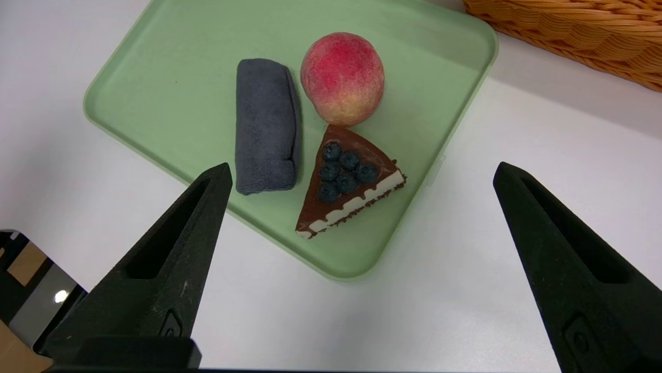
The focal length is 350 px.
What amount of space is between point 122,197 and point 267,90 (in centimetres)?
19.7

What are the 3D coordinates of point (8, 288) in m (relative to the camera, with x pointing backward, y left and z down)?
(-0.477, 0.450, 0.142)

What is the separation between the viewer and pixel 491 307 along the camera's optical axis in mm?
263

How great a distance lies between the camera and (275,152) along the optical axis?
0.28m

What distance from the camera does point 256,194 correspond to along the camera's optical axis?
325mm

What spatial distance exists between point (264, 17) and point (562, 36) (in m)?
0.29

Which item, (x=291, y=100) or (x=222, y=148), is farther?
(x=222, y=148)

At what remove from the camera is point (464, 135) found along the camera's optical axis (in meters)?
0.30

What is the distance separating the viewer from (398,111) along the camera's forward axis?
1.040 ft

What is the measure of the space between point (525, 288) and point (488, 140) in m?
0.12

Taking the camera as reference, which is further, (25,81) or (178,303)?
(25,81)

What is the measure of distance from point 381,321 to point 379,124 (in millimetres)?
170

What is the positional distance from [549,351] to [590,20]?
0.750ft

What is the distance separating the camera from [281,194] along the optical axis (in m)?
0.32

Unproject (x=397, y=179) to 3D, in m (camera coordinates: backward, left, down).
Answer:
(-0.277, -0.054, -0.006)

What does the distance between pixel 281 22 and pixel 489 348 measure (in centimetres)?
36.3

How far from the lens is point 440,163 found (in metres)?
0.30

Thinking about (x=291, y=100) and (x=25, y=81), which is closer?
(x=291, y=100)

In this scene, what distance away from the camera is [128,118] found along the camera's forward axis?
0.38 metres

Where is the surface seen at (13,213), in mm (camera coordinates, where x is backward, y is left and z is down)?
(-382, 354, 30)

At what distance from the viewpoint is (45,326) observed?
44.7 cm

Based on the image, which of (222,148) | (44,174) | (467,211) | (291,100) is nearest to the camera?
(467,211)

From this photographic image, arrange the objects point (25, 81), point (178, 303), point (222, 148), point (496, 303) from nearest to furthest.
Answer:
point (178, 303) < point (496, 303) < point (222, 148) < point (25, 81)
